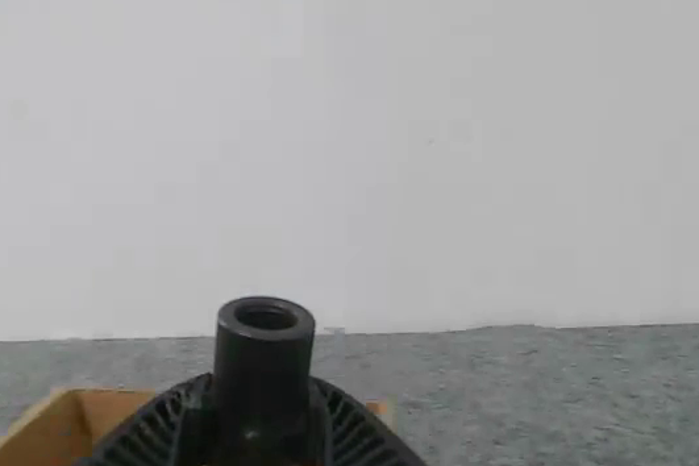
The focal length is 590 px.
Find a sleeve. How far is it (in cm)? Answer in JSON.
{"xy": [265, 348], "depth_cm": 10.6}
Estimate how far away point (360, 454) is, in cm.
9.7
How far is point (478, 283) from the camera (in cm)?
38.9
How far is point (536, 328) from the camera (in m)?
0.392
